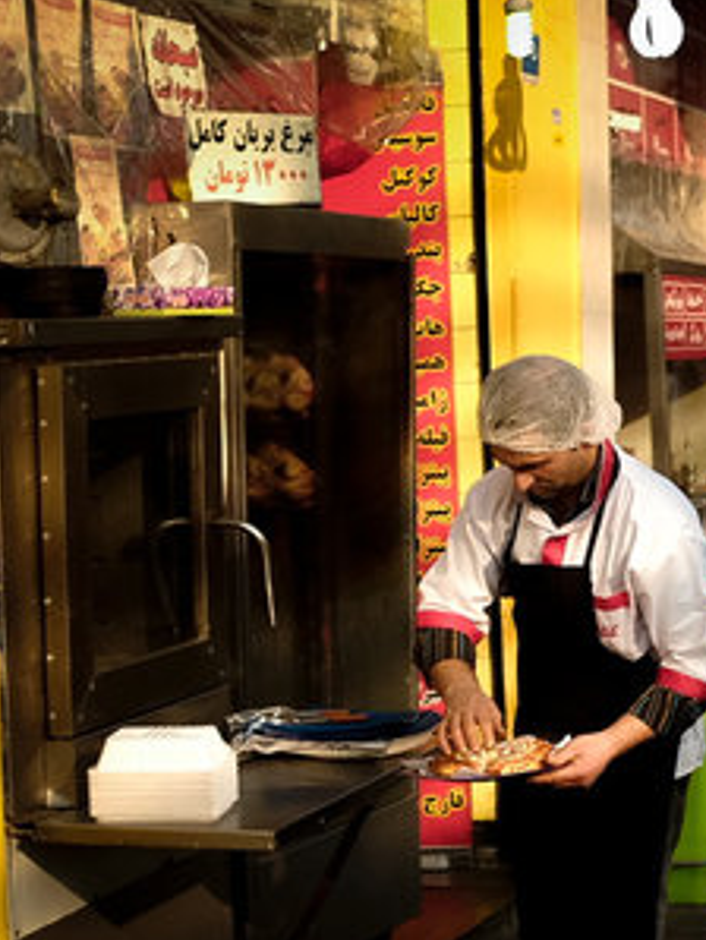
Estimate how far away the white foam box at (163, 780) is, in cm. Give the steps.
Opposite edges: (86, 775), (239, 774)
Actual span ≈ 29.5 cm
Span in pixels = √((239 − 86)² + (775 − 774)²) = 153 px
Focal length ≈ 2730 px
Depth = focal length × actual span ÷ span in pixels = 2730 × 29.5 ÷ 153 = 526.4 cm
